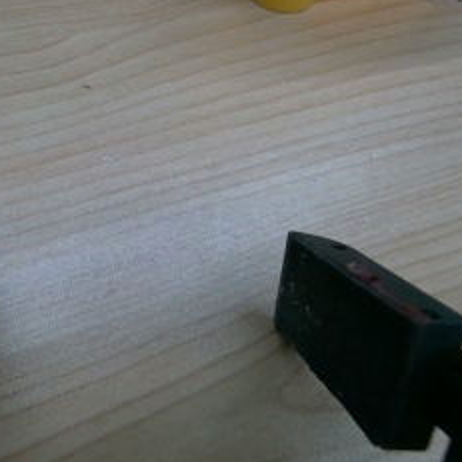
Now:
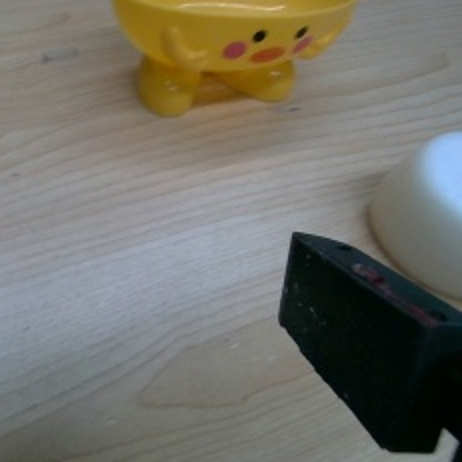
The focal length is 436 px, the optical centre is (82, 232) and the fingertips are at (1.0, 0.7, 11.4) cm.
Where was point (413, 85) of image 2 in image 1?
out of view
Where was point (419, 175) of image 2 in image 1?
out of view
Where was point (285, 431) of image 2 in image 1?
out of view
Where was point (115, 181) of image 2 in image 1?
[220, 94]
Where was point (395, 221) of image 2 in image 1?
out of view
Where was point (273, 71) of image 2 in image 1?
out of view
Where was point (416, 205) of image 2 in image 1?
out of view
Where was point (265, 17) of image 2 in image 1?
out of view
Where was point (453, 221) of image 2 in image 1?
out of view
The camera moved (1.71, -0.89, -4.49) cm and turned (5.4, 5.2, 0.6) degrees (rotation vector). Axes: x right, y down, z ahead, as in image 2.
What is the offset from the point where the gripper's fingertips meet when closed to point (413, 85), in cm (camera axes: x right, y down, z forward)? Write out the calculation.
Match in image 1: out of view, so can't triangulate
Estimated depth ≈ 25.6 cm
Right of the camera ≈ 19.7 cm
Down from the camera ≈ -8.8 cm
From the fingertips = (right, down, depth) - fingertips = (19.7, -8.8, 25.6) - (1.0, 0.7, 11.4) = (18.7, -9.5, 14.2) cm
Is that point where the fingertips would close? no
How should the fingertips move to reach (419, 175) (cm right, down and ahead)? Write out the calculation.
Match in image 1: out of view, so can't triangulate
Estimated depth ≈ 16.5 cm
Right of the camera ≈ 12.9 cm
Down from the camera ≈ -2.2 cm
From the fingertips = (right, down, depth) - fingertips = (12.9, -2.2, 16.5) - (1.0, 0.7, 11.4) = (11.9, -2.9, 5.1) cm
Is that point where the fingertips would close? no
